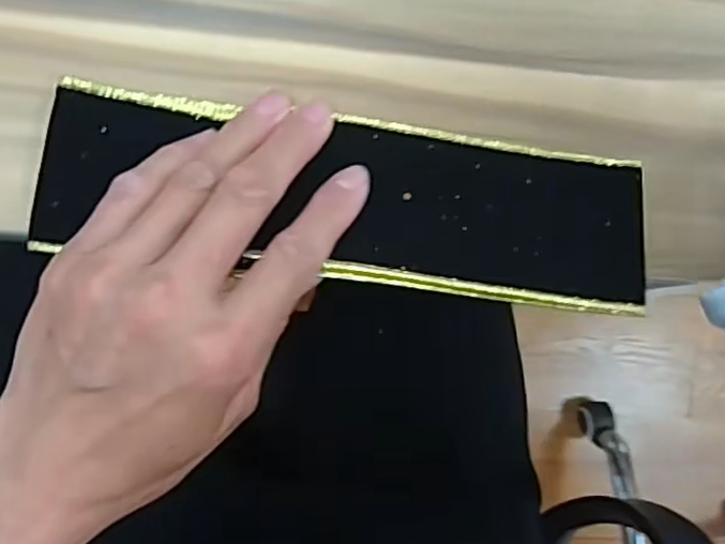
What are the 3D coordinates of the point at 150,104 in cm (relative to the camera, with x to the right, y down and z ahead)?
(-7.6, -6.0, 24.7)

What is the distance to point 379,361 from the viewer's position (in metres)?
0.53

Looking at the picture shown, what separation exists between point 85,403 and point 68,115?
0.10 metres

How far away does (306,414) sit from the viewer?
0.51 m

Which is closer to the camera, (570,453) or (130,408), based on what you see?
(130,408)

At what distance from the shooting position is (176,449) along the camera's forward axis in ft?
0.70

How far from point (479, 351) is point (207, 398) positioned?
351mm

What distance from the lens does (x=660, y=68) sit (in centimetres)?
29.1

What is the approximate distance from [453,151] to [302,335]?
0.28 m

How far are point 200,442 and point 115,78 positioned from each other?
133 mm

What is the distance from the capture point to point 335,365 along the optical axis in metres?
0.52

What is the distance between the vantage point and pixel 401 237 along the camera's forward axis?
9.75 inches

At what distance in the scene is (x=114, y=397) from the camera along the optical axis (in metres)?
0.20

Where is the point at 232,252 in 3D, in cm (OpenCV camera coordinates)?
(-4.0, -0.6, 21.4)

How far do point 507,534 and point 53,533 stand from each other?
357mm

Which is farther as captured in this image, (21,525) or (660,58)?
(660,58)

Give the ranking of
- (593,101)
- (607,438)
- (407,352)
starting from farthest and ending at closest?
(607,438), (407,352), (593,101)

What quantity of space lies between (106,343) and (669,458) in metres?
1.17

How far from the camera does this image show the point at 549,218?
25.9cm

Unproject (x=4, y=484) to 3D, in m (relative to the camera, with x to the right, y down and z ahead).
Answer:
(-0.111, 0.066, 0.214)

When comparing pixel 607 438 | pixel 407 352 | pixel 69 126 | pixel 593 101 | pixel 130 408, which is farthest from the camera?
pixel 607 438

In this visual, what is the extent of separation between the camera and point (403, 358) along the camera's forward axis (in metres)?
0.53

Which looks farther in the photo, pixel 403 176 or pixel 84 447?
pixel 403 176
